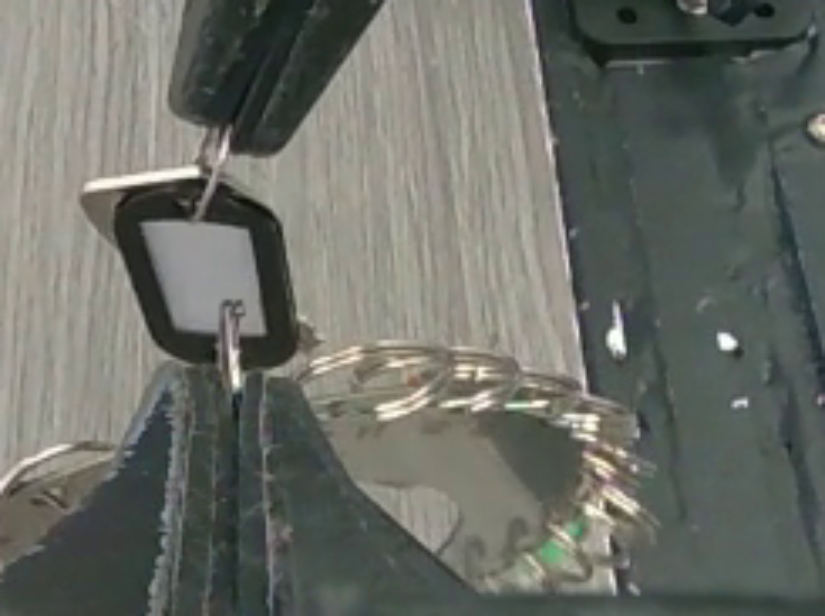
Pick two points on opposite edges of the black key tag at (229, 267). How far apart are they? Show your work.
Real span ≈ 2.1 cm
Edges: (132, 284), (285, 258)
Apparent span = √((285 − 132)² + (284 − 258)²) = 155 px
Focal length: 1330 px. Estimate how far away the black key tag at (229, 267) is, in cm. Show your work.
Distance = focal length × real span ÷ apparent span = 1330 × 2.1 ÷ 155 = 18.0 cm
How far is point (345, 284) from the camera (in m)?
0.36
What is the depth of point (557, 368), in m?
0.34
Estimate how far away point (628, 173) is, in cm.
36.9
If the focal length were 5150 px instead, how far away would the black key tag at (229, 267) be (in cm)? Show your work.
Distance = focal length × real span ÷ apparent span = 5150 × 2.1 ÷ 155 = 69.8 cm
